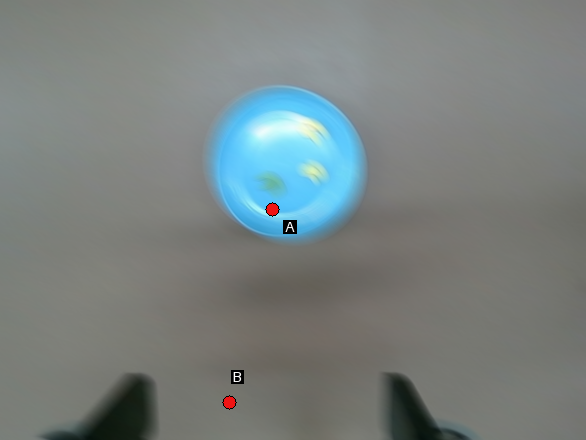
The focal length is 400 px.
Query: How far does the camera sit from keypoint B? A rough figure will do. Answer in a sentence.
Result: I'd estimate 24 inches.
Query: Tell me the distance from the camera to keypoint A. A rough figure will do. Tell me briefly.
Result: Roughly 22 inches from the viewpoint.
